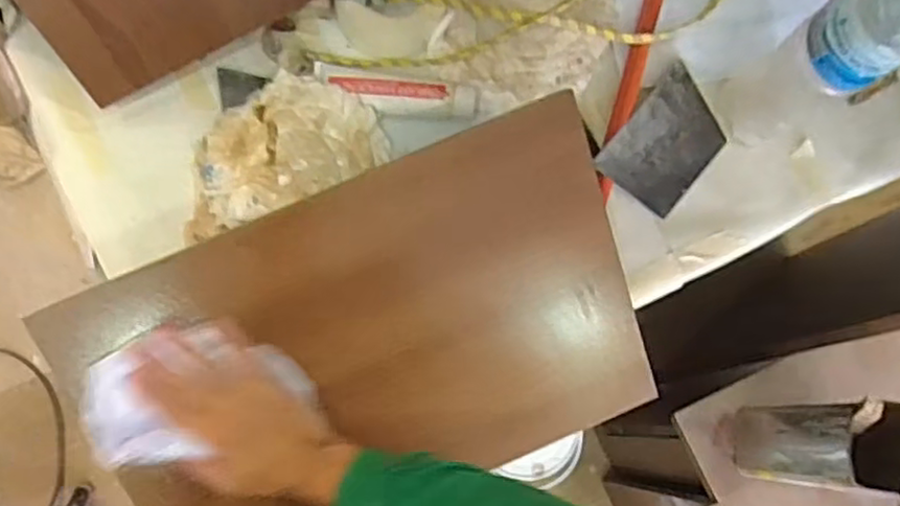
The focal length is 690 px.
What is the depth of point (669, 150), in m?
0.700
